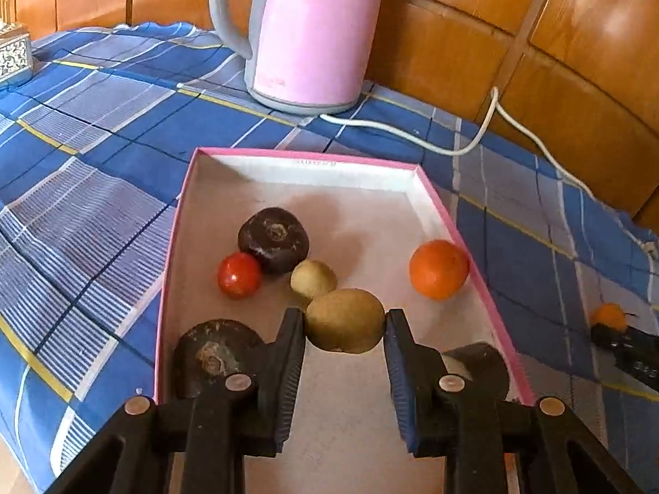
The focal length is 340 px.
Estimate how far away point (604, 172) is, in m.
0.46
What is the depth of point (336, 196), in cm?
27.3
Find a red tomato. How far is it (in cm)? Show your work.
Pixel: (239, 268)
Edges: (239, 251), (239, 298)
Apparent size = 298 - 251 = 47 px
Actual size ≈ 2.6 cm
Depth = focal length * actual size / apparent size = 340 * 2.6 / 47 = 18.8 cm
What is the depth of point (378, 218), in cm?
26.8
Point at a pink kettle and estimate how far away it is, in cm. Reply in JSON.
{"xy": [306, 45], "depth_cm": 31.0}
